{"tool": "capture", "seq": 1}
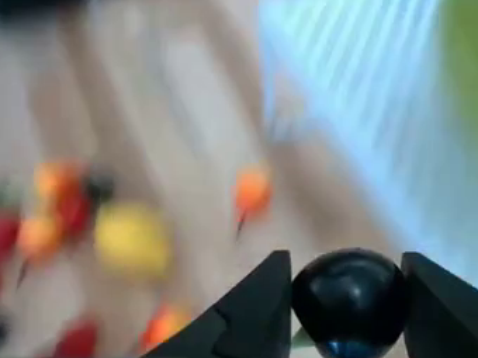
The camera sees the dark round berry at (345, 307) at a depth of 90 millimeters.
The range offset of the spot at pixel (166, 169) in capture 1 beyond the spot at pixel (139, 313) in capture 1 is 64 millimeters.
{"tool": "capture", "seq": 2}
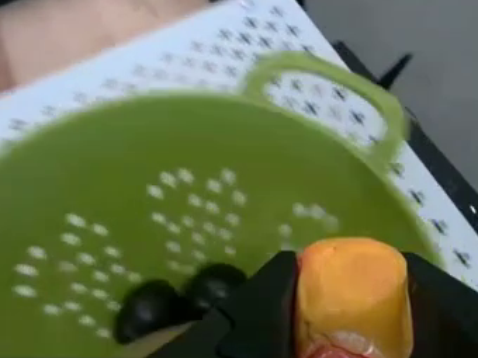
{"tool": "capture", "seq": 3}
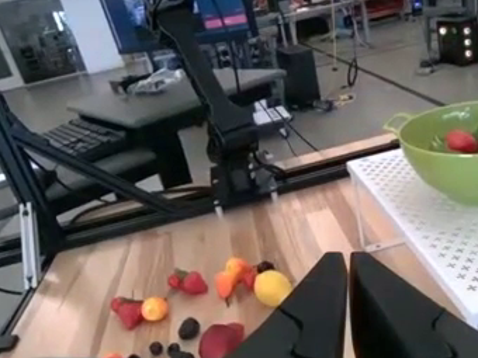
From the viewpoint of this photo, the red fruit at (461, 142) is 412 millimeters away.
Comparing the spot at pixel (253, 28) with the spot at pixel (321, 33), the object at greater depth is the spot at pixel (321, 33).
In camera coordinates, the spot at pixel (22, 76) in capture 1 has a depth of 477 millimeters.
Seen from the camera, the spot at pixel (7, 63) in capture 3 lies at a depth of 5018 millimeters.
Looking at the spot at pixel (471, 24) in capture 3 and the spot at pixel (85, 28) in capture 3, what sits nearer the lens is the spot at pixel (471, 24) in capture 3.
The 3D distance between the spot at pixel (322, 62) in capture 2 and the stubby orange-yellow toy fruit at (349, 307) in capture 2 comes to 79 millimeters.
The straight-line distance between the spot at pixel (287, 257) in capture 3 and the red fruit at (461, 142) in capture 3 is 331 millimeters.
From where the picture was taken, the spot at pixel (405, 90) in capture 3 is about 4000 millimeters away.
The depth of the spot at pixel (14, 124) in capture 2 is 239 millimeters.
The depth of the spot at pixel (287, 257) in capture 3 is 671 millimeters.
